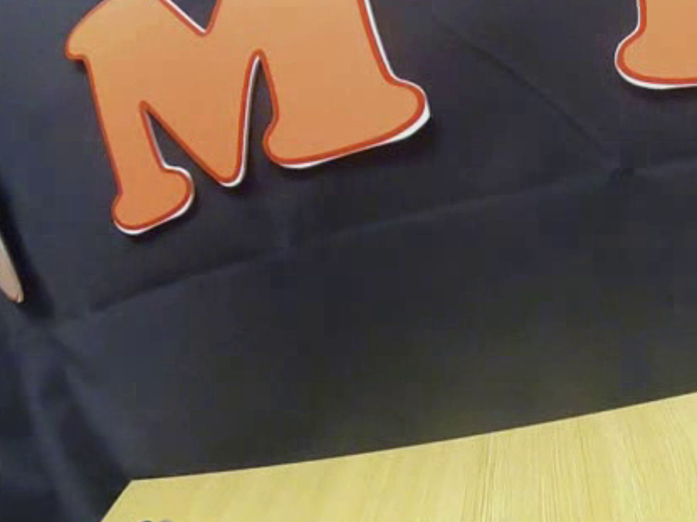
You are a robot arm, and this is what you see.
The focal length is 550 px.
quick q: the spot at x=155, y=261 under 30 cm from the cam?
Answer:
nope
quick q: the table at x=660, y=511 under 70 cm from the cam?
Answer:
yep
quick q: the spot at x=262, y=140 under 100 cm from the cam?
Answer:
yep
